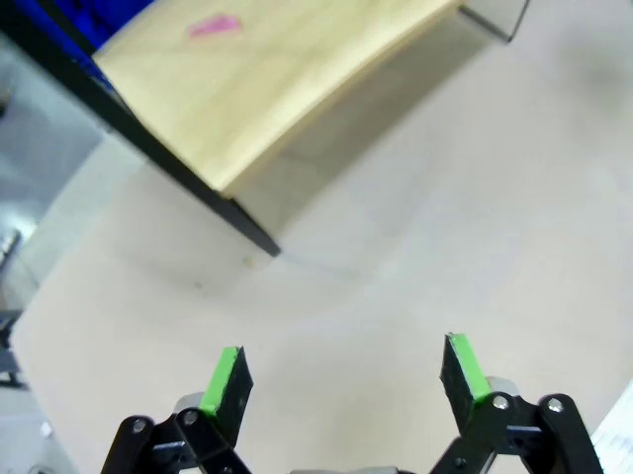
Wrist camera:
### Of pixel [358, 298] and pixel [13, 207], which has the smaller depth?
Pixel [358, 298].

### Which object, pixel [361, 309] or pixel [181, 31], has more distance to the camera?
Pixel [361, 309].

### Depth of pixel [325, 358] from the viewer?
325 millimetres.

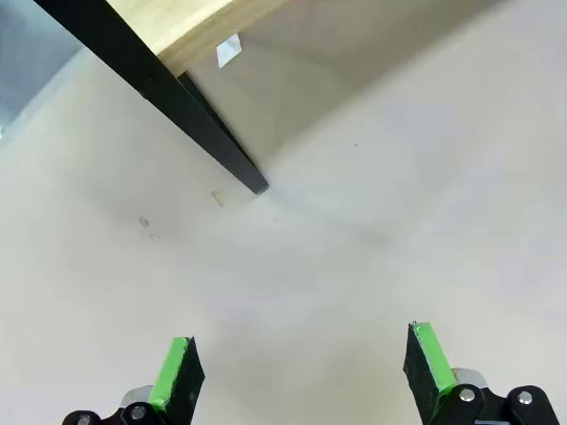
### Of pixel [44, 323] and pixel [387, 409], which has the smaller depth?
Pixel [387, 409].

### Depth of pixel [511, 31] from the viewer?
243 millimetres.

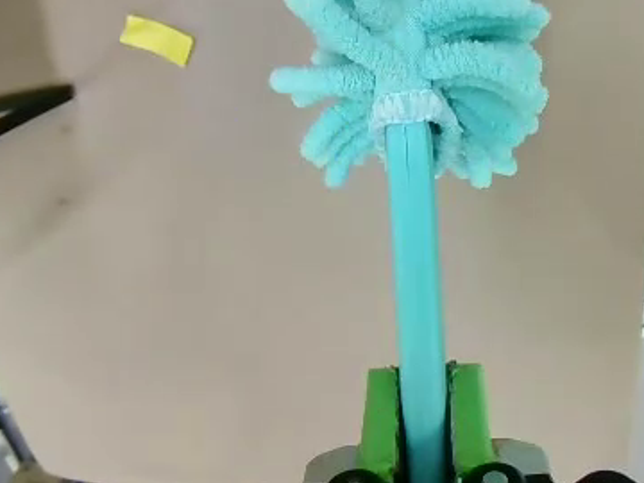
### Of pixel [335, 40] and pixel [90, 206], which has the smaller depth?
Pixel [335, 40].

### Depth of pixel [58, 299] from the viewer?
533 millimetres.

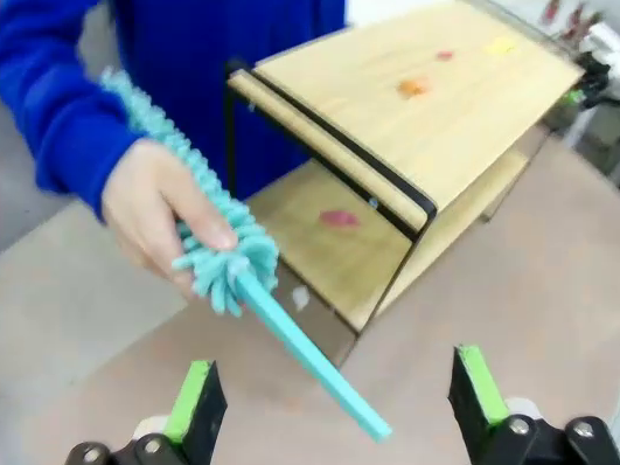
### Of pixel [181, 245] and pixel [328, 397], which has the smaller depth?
Pixel [181, 245].

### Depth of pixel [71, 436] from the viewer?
446 millimetres.

